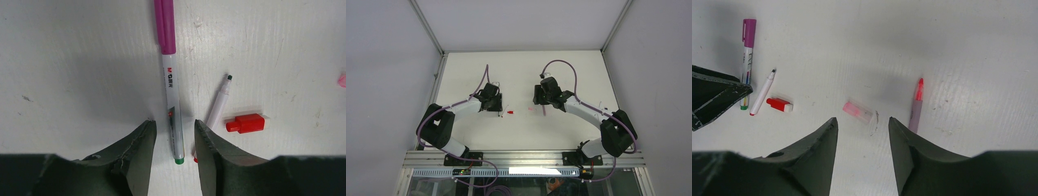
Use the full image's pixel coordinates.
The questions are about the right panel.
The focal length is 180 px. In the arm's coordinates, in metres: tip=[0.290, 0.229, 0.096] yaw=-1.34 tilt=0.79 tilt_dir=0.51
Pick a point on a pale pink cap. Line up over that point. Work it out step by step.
Pale pink cap: pixel (857, 112)
Spot straight below the gripper: (881, 105)
Error right in the picture ≈ -0.032 m
Error up in the picture ≈ -0.009 m
Picture right, in the arm's axes = (cos(yaw), sin(yaw)) = (cos(-1.34), sin(-1.34)) = (0.229, -0.973)
Picture up, in the arm's axes = (-sin(yaw), cos(yaw)) = (0.973, 0.229)
Move = error right · picture right + error up · picture up = -0.032 · (0.229, -0.973) + (-0.009) · (0.973, 0.229) = (-0.016, 0.029) m
New position = tip + move = (0.290, 0.229) + (-0.016, 0.029) = (0.274, 0.258) m
Distance to move = √((-0.016)² + 0.029²) = 0.033 m
Already lined up (within 0.02 m)? 0.033 ≥ 0.02, so no
